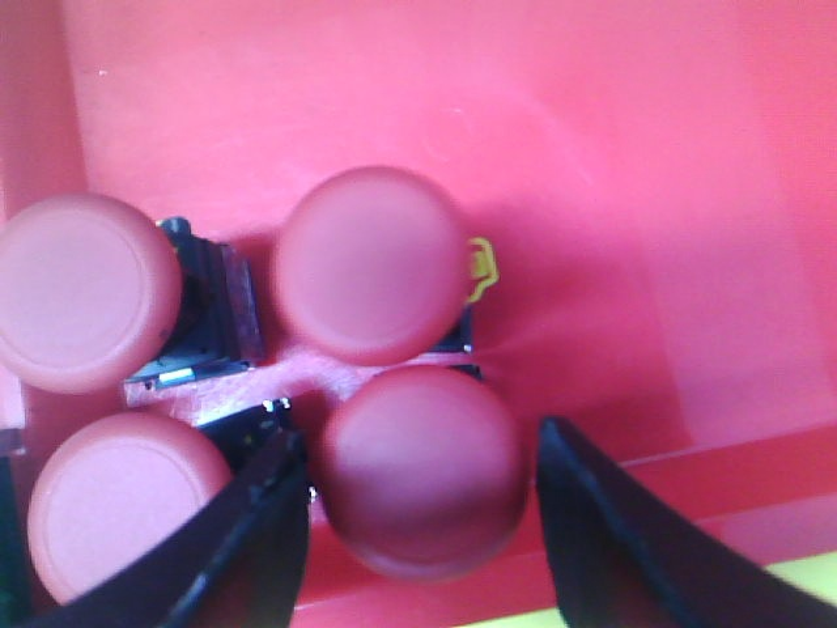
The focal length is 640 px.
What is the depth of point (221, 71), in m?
0.207
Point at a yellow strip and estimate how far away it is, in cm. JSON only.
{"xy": [819, 576], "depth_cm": 18.5}
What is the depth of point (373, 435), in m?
0.115
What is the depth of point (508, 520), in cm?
11.2
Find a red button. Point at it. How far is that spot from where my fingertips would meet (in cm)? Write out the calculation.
Where the fingertips would meet: pixel (430, 475), depth ≈ 11.7 cm
Red button: pixel (427, 471), depth ≈ 11.3 cm
Forward = object depth - fingertip depth = 11.3 - 11.7 = -0.4 cm
Right of the fingertips ≈ -0.1 cm
Down from the fingertips ≈ -0.2 cm
Straight-line distance = √(forward² + right² + down²) = √((-0.4)² + (-0.1)² + (-0.2)²) = 0.5 cm
